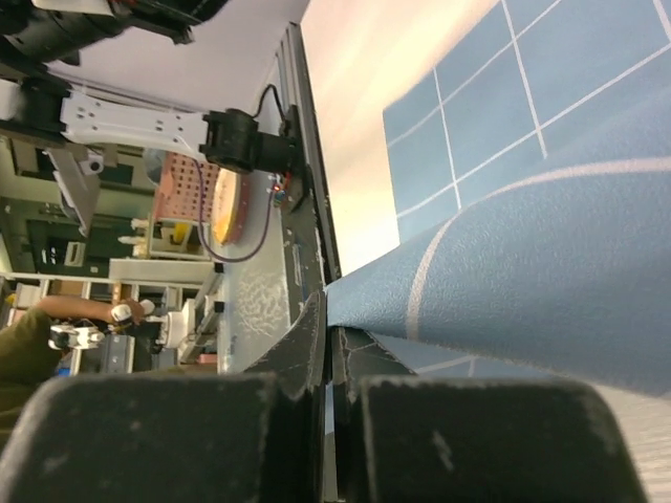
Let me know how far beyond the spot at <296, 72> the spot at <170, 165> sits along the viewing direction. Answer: Close to 30.1 cm.
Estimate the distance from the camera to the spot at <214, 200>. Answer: Roughly 103.7 cm from the viewpoint.
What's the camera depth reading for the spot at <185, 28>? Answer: It's roughly 33.4 cm from the lens.
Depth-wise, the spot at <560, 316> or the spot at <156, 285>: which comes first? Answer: The spot at <560, 316> sits closer.
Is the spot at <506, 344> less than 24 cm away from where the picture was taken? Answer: yes
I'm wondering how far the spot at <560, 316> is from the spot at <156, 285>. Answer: About 402.2 cm.
